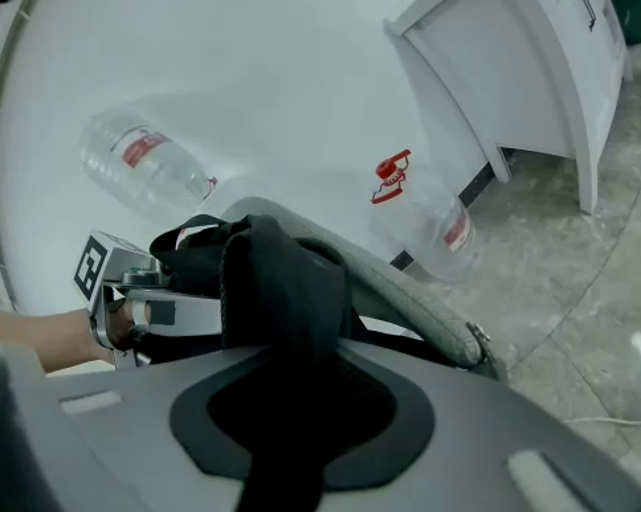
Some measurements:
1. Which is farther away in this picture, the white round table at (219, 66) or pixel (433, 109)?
pixel (433, 109)
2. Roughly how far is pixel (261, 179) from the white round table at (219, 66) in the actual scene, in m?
0.439m
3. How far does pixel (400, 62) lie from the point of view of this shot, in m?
0.529m
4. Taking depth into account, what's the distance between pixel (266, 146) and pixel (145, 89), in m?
0.542m
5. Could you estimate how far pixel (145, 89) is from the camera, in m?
0.435m
